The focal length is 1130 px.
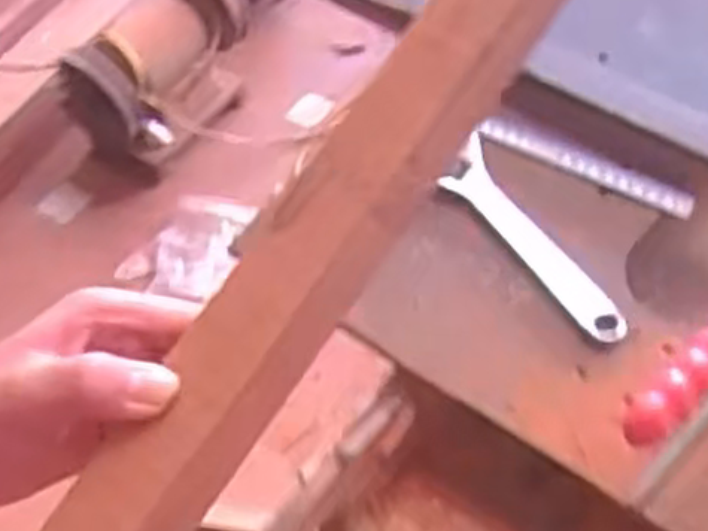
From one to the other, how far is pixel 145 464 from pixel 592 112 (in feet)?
1.522

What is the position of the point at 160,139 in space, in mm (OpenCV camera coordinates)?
(-314, -203, 1797)

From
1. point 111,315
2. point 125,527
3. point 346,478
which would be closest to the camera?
point 125,527

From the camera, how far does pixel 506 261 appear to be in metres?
0.688

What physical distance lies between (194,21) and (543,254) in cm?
130.9

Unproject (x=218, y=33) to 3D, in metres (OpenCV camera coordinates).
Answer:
(-0.232, -0.391, 1.884)

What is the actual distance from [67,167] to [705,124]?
1.357 metres

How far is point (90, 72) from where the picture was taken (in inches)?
68.68

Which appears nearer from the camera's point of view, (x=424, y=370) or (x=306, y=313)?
(x=306, y=313)

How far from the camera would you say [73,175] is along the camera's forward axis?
6.206 ft

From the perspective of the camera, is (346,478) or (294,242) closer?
(294,242)

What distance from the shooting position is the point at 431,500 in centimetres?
65.9

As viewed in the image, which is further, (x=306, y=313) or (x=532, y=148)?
(x=532, y=148)

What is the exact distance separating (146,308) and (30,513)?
1.231 m

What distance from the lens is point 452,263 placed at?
68.6cm

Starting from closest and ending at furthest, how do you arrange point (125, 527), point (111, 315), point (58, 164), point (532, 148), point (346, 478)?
point (125, 527), point (111, 315), point (346, 478), point (532, 148), point (58, 164)

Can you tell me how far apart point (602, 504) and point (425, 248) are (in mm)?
181

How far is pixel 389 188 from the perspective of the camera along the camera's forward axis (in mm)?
396

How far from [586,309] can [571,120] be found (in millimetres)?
149

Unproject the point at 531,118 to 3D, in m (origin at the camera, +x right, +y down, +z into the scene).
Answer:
(0.117, -0.099, 0.754)

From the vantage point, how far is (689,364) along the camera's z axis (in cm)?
51.8

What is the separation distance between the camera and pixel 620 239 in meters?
0.688

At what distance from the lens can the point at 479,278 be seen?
26.87 inches
